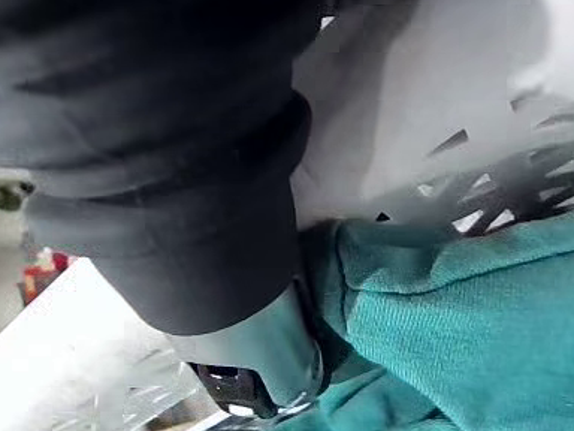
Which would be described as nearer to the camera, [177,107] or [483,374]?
[177,107]

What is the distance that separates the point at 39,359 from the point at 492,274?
0.268ft

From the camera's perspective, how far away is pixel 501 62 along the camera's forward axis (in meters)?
0.07

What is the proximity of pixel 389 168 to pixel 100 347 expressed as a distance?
2.29 inches

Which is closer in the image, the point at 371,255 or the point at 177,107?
the point at 177,107

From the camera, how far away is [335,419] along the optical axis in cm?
9.9

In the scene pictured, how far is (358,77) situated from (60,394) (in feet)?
0.25

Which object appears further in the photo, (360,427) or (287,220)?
(360,427)

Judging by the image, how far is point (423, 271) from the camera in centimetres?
7.7

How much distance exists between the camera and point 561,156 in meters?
0.08

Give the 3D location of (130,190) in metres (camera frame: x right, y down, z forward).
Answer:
(-0.018, -0.003, 0.053)

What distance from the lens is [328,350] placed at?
9.1 cm

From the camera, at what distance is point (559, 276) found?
75 millimetres

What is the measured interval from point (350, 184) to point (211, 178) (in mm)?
31

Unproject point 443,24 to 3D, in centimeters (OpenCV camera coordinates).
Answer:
(2.1, -2.6, 6.2)

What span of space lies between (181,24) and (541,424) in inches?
3.12

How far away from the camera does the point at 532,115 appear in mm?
73

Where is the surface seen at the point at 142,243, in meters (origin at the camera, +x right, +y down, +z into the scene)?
(-0.018, 0.003, 0.056)

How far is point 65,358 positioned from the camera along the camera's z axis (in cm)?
8.0

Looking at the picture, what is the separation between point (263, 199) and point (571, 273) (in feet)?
0.18

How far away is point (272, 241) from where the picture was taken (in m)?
0.06
